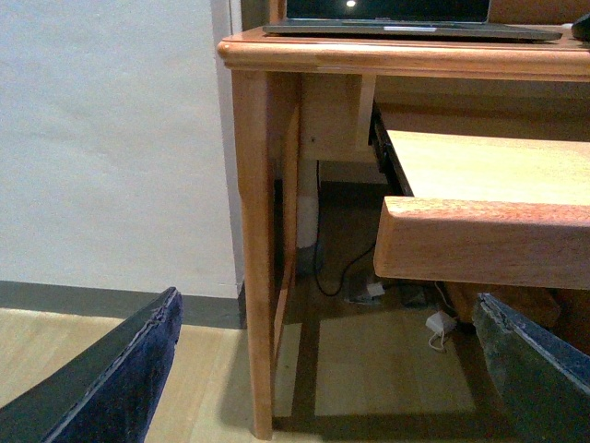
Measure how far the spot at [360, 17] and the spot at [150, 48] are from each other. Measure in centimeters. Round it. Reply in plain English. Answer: Measured point to point, the spot at [360, 17] and the spot at [150, 48] are 36 cm apart.
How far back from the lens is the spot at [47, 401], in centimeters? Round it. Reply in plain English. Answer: The estimated depth of the spot at [47, 401] from the camera is 6 cm.
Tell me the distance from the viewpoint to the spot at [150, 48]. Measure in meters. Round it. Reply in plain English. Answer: The range from the camera to the spot at [150, 48] is 0.63 m.
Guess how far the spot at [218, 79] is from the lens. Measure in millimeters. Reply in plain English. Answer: Measured from the camera, the spot at [218, 79] is 648 mm away.
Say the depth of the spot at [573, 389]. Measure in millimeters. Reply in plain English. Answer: Measured from the camera, the spot at [573, 389] is 69 mm away.
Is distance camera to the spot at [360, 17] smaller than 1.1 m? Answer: Yes.
